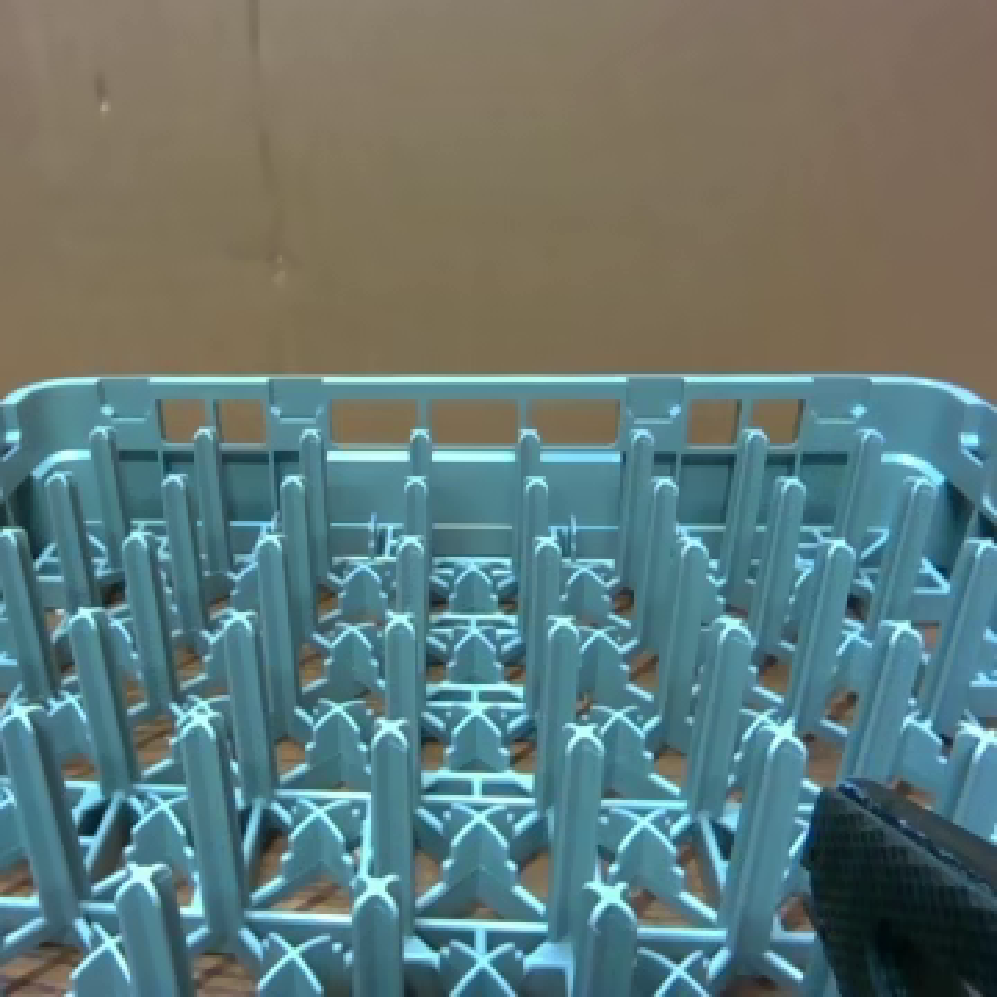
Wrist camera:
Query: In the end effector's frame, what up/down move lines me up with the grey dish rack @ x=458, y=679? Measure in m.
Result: 0.162 down
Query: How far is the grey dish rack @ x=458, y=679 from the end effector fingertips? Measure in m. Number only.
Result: 0.298
